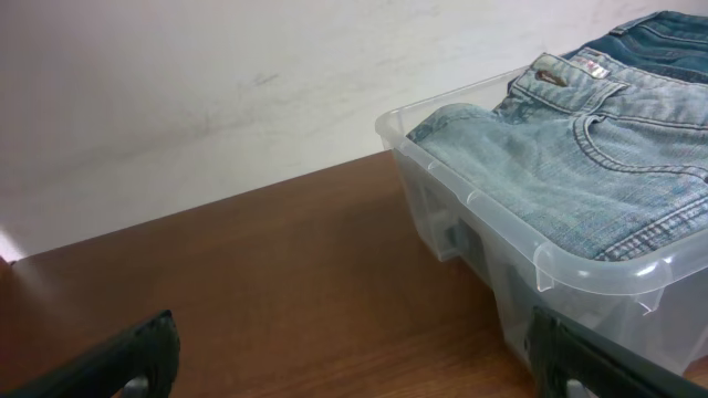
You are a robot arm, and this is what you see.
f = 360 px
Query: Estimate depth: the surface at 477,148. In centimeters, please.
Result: 29.0
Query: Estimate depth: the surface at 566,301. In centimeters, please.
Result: 18.9
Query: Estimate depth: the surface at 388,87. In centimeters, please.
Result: 59.4
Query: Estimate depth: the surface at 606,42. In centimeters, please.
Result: 36.8
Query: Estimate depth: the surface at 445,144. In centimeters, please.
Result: 30.4
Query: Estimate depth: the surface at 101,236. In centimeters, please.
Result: 62.9
